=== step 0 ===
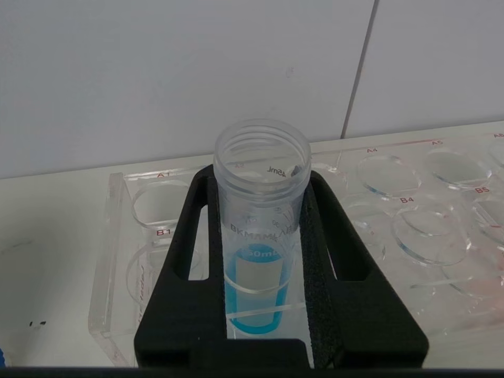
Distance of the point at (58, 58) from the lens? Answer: 21.1 cm.
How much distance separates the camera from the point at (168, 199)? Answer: 26.7 cm.
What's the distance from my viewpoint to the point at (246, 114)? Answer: 27.3 cm.
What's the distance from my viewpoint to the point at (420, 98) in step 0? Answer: 30.1 cm.
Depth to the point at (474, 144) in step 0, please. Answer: 32.8 cm.
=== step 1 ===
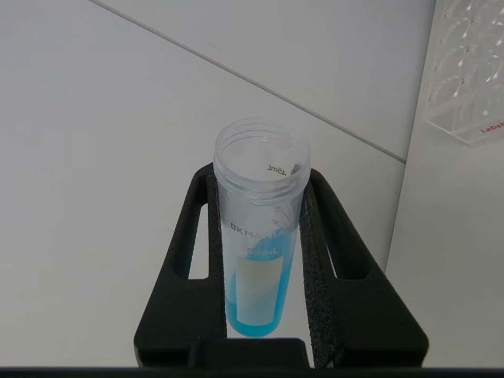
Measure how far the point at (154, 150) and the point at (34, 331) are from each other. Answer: 19.2 cm.
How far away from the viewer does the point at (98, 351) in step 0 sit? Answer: 18.8 cm.
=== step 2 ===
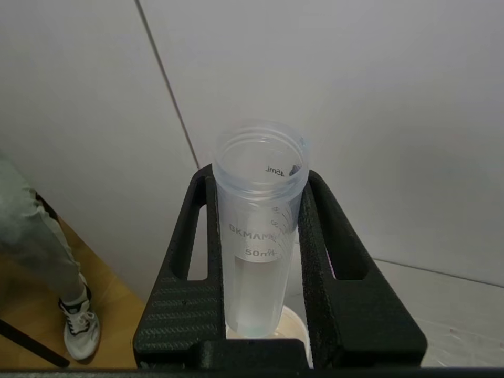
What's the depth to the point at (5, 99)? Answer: 47.7 cm.
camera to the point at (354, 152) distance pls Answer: 33.0 cm.
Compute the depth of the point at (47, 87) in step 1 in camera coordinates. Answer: 30.7 cm.
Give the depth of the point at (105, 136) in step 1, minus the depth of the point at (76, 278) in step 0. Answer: 10.0 cm.
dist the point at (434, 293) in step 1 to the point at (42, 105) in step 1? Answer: 44.0 cm.
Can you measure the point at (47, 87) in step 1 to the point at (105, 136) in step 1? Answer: 7.0 cm.
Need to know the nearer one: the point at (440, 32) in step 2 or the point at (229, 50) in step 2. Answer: The point at (440, 32) in step 2.
